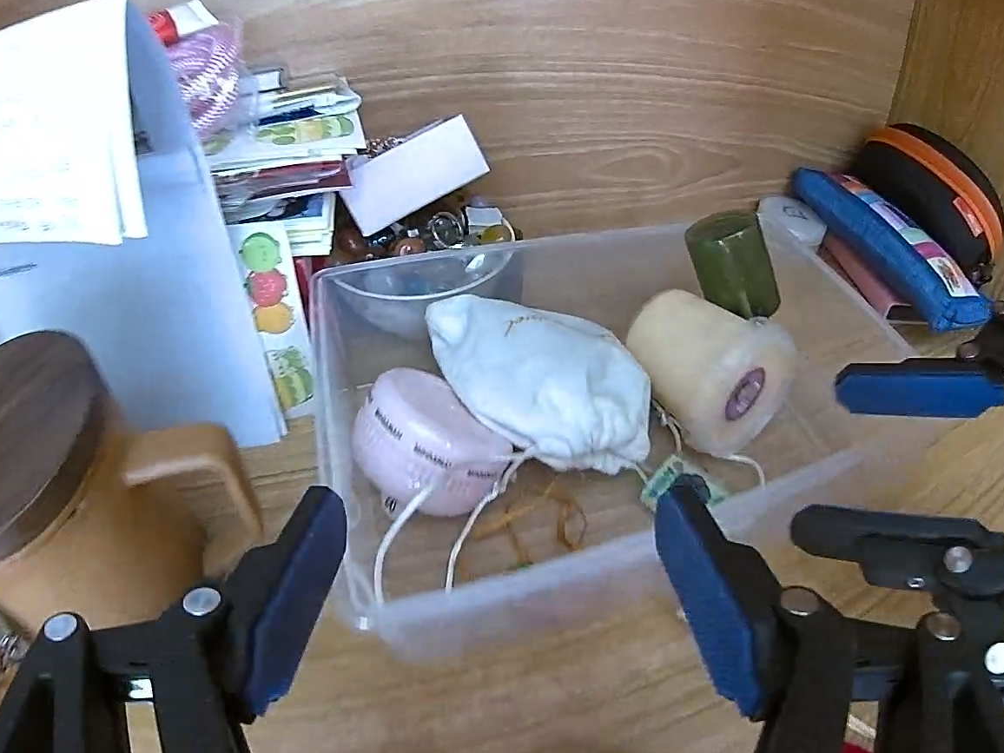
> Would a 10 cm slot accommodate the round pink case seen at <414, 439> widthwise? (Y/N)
Y
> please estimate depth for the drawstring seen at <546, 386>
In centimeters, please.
20.1 cm
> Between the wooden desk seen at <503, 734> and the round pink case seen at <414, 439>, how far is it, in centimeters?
11.3 cm
